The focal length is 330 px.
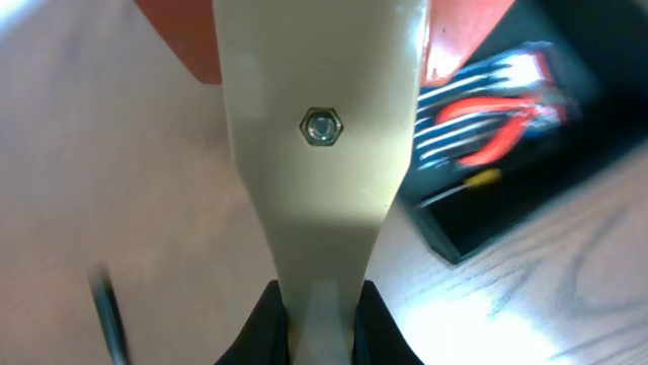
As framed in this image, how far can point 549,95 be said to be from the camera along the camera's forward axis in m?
0.279

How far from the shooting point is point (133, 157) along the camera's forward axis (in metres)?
0.334

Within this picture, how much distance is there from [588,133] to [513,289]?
14.5cm

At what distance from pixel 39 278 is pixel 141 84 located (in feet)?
0.743

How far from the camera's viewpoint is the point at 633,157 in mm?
270

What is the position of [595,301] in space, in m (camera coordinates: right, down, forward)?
(0.219, 0.096, 0.264)

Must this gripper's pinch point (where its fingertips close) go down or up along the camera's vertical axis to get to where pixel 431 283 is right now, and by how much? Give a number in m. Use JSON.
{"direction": "down", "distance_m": 0.053}

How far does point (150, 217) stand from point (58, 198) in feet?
0.361

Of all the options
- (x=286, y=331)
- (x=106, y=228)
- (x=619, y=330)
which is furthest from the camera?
(x=106, y=228)

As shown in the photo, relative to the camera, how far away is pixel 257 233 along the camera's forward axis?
1.013ft

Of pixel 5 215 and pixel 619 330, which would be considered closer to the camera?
pixel 619 330

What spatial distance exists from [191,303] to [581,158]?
0.370 meters

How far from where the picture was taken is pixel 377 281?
290 millimetres

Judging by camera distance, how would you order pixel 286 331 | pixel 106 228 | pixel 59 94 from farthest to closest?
pixel 59 94 → pixel 106 228 → pixel 286 331

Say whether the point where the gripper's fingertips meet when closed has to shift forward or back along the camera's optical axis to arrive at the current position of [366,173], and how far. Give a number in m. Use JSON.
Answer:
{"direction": "back", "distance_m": 0.034}

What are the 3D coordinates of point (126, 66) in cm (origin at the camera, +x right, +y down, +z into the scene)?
(-21.2, -12.3, 34.4)

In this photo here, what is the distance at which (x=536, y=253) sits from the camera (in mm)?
274

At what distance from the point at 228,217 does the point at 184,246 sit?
0.172 ft

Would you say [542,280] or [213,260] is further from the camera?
[213,260]

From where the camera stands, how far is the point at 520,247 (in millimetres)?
276

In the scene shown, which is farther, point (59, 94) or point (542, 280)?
point (59, 94)

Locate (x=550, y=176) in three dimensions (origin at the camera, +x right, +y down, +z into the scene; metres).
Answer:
(0.188, -0.005, 0.274)

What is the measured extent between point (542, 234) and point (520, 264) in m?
0.030

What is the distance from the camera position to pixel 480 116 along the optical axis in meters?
0.285

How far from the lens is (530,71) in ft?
0.930

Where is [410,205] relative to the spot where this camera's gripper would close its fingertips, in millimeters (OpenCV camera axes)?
(75, -14, 195)

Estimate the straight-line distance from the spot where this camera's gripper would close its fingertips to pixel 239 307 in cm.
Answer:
23.9
